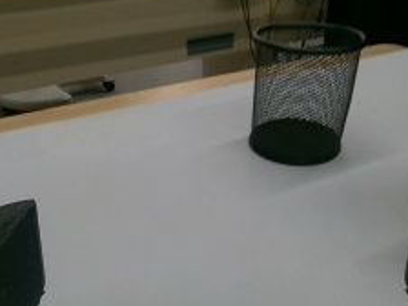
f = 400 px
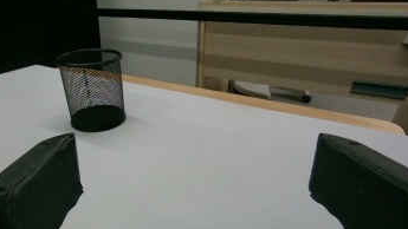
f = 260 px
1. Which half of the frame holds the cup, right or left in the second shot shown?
left
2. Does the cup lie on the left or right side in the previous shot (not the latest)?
right
